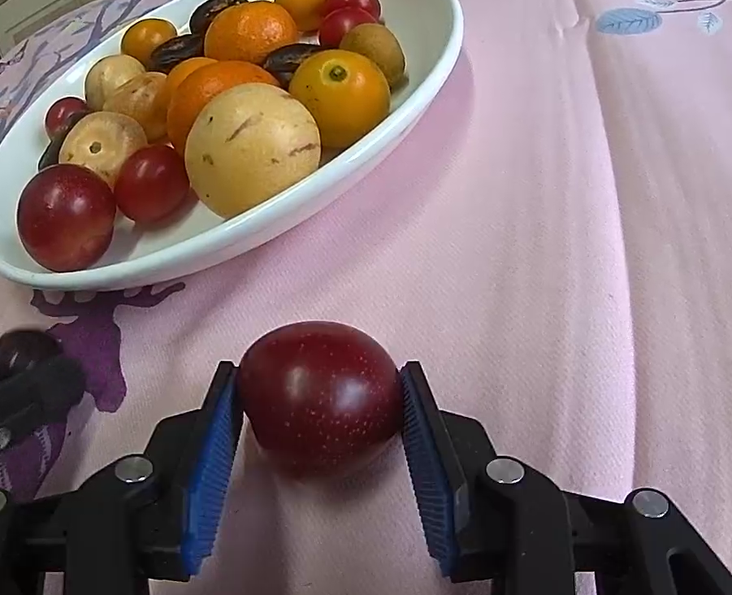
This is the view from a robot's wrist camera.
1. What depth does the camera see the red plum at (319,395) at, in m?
0.102 meters
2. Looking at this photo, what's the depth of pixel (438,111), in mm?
195 millimeters
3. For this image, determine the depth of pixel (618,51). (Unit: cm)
18.5 centimeters
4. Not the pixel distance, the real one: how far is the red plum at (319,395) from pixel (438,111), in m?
0.139 meters
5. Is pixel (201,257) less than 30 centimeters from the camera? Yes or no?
yes
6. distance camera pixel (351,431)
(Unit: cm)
10.4 centimeters
